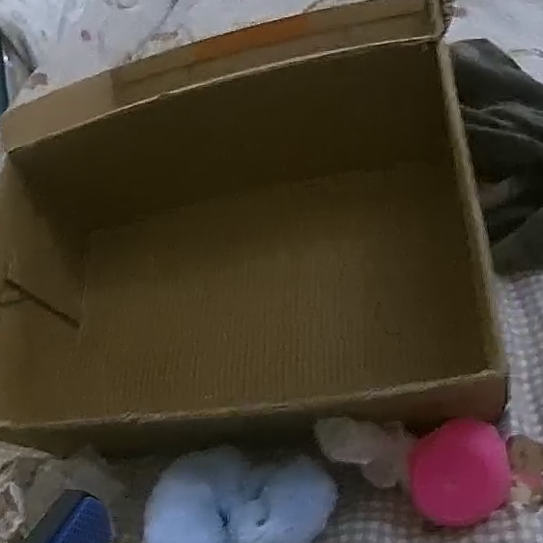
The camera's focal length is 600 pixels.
Can you tell me whether the cardboard box at x=233, y=237 or the pink soft cup-shaped toy at x=459, y=468 is closer to the camera?
the pink soft cup-shaped toy
Could you estimate how far the fluffy blue toy at x=222, y=520 is from the camera? Don't use digits.
twenty-five centimetres
Before I do anything, I need to know how wide the pink soft cup-shaped toy at x=459, y=468 is. Don't use digits.
five centimetres
